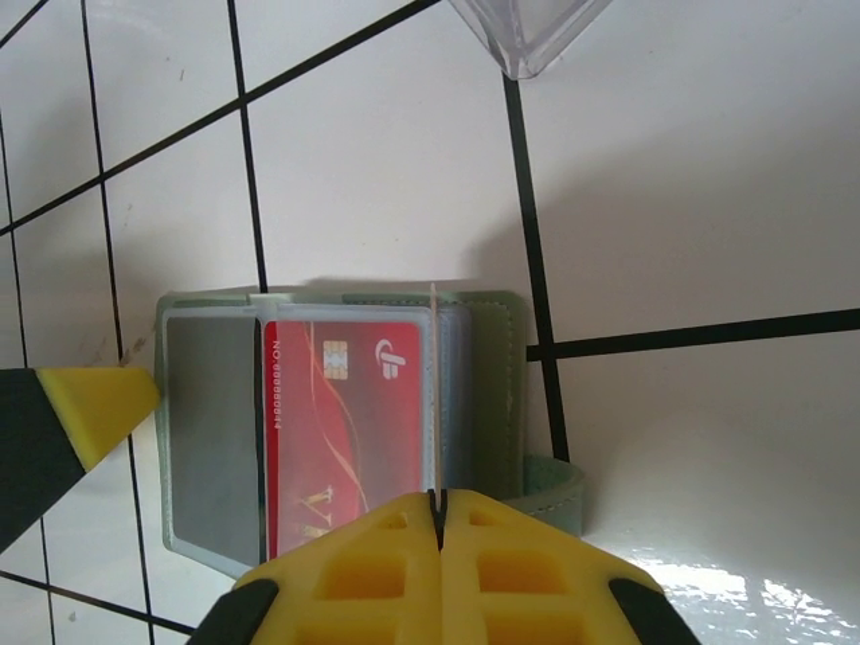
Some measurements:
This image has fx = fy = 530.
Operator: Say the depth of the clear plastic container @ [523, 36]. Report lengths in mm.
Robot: Roughly 131 millimetres from the viewpoint.
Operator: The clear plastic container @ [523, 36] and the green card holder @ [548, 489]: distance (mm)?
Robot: Roughly 111 millimetres.
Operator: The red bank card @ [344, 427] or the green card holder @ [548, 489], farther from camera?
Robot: Farther: the red bank card
